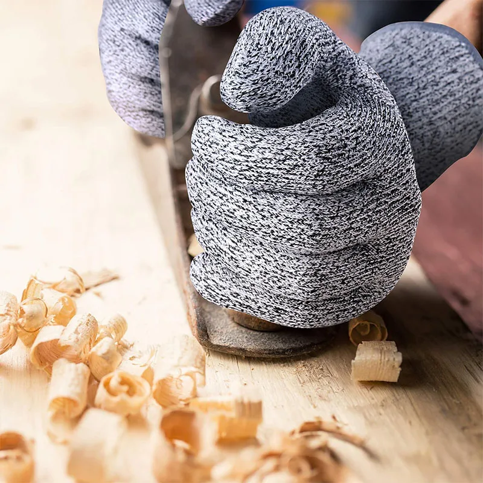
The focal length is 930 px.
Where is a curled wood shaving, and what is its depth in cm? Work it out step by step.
Pixel: (66, 397)
Opposite edges: (57, 442), (73, 362)
Apparent span = √((73 - 57)² + (442 - 362)²) = 82 px
Actual span ≈ 3.3 cm
Distance = focal length · actual span / apparent span = 930 · 3.3 / 82 = 37.4 cm
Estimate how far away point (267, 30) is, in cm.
35.2
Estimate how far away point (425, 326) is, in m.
0.446
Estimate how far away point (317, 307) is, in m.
0.395
